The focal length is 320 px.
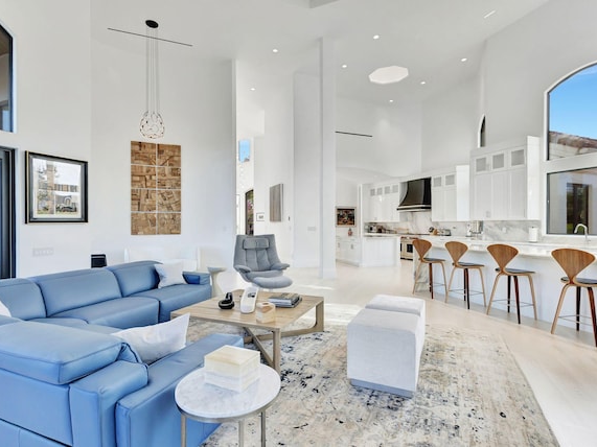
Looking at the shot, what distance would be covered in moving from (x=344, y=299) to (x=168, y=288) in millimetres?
2669

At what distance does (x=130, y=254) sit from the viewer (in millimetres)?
5846

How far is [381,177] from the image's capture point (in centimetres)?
1095

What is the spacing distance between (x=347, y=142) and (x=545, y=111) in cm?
526

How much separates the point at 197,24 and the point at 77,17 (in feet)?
7.43

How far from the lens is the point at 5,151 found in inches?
138

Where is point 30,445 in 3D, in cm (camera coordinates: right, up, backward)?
(-110, -91, -132)

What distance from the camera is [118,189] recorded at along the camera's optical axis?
618 cm

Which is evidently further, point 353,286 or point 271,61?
point 271,61

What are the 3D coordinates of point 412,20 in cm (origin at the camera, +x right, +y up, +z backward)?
(212, 378, -601)

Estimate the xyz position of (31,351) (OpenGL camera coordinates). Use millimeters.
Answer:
(-1059, -509, -1282)

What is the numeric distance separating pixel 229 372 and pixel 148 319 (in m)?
2.29

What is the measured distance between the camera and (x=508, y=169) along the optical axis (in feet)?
18.8

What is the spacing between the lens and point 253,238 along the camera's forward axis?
536 cm

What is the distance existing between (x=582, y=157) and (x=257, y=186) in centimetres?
1005

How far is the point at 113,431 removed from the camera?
1.23 m

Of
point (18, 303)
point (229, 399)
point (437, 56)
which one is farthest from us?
point (437, 56)

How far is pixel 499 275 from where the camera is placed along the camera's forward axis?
4192 millimetres

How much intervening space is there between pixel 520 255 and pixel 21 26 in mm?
6498

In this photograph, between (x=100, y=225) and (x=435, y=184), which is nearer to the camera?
(x=100, y=225)

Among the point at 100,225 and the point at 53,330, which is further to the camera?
the point at 100,225

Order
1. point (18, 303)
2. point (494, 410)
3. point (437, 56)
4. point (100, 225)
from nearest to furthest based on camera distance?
point (494, 410) < point (18, 303) < point (100, 225) < point (437, 56)

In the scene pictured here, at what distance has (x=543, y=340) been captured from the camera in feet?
11.1
